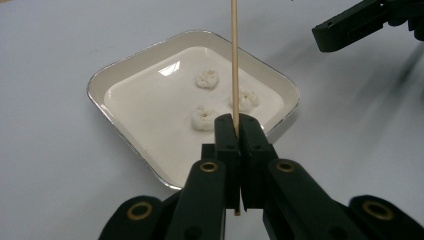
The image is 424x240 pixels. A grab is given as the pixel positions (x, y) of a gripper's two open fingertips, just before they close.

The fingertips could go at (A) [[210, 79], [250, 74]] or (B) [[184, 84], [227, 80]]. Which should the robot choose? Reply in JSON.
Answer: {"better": "B", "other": "finger_hits_object"}

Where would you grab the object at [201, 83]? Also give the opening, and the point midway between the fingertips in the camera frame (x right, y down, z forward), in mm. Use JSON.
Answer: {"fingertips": [[184, 81], [227, 83]], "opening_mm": 44, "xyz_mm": [-6, -38, 221]}

